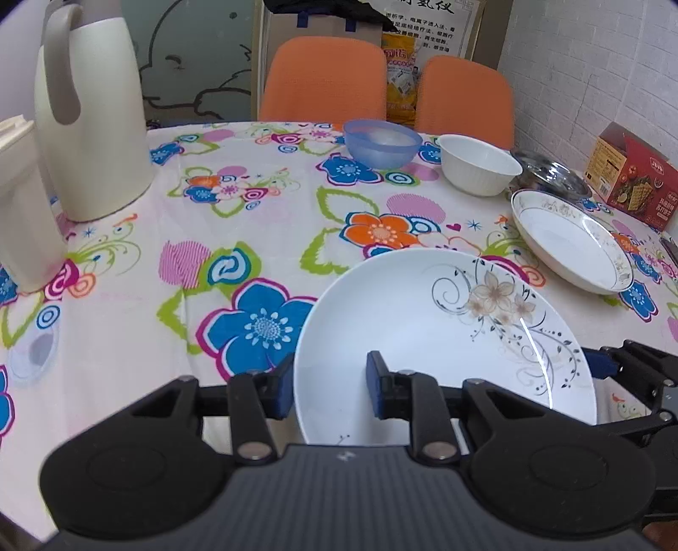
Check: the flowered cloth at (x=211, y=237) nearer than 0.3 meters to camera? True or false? True.
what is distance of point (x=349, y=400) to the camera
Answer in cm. 14.8 centimeters.
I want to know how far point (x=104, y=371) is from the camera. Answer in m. 0.153 meters.
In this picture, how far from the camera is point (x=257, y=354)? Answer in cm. 18.6 centimeters.
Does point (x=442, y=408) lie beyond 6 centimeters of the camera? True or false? True.
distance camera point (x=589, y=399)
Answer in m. 0.136 meters.
